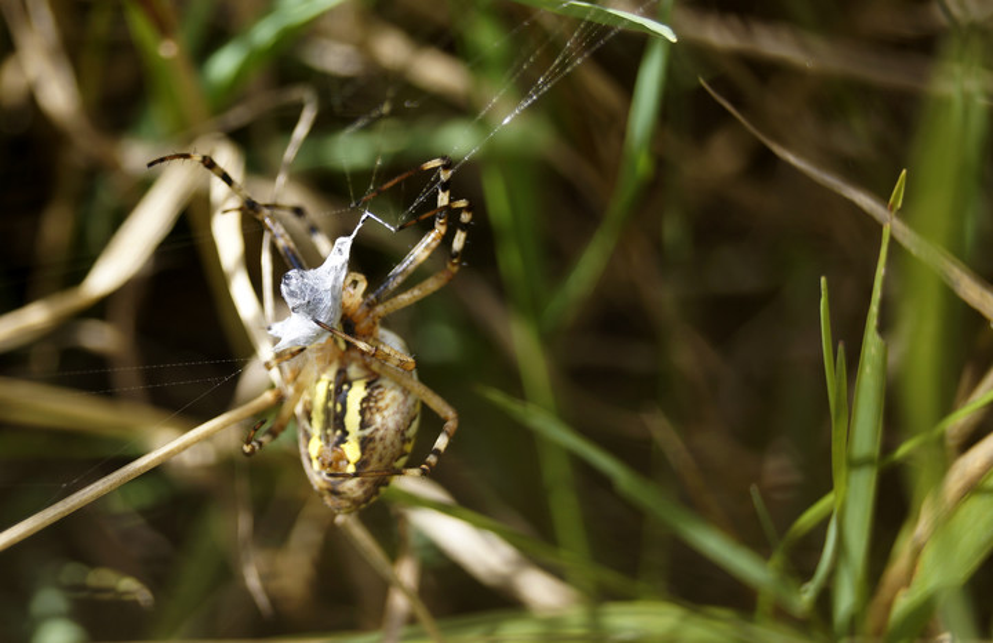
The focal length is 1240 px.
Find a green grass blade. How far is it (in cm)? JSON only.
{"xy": [861, 465], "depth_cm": 7.8}
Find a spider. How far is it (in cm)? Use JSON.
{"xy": [352, 352], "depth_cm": 8.8}
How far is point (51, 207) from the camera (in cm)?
12.2
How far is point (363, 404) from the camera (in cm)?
8.4
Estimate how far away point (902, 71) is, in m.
0.112
